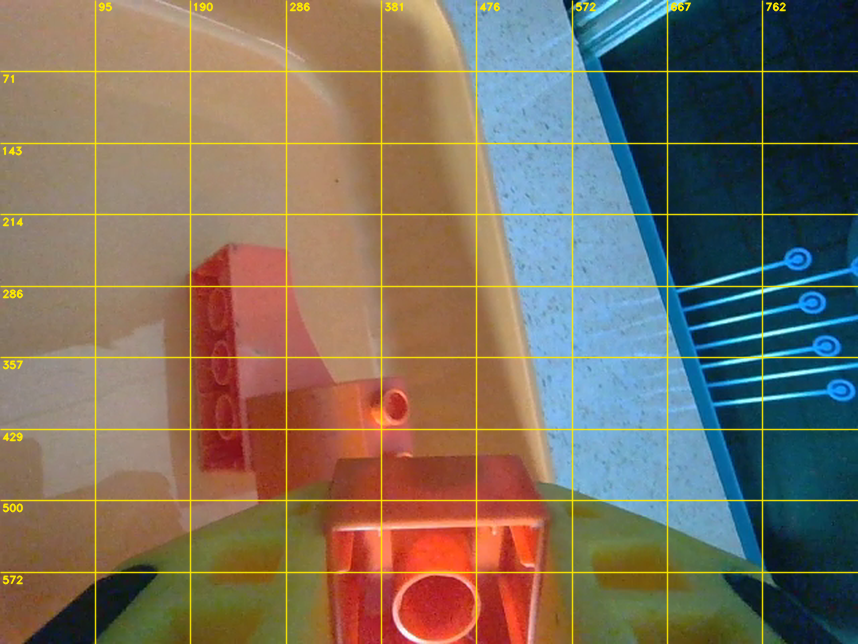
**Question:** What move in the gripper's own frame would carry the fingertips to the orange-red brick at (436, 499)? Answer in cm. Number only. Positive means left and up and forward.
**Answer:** [0.0, 1.4, -1.0]

